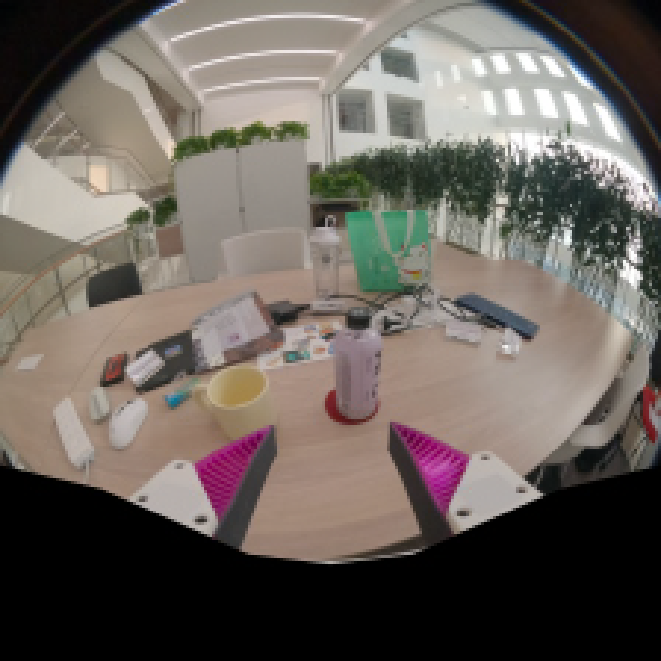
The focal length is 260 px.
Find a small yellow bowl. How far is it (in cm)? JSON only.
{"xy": [237, 390], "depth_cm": 39.4}
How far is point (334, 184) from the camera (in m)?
2.85
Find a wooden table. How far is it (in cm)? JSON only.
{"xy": [326, 488], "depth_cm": 28.6}
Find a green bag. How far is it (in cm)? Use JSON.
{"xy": [390, 246], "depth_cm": 75.3}
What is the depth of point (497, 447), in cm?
30.5
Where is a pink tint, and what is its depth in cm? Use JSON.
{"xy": [355, 370], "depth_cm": 31.7}
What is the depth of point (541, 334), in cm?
56.7
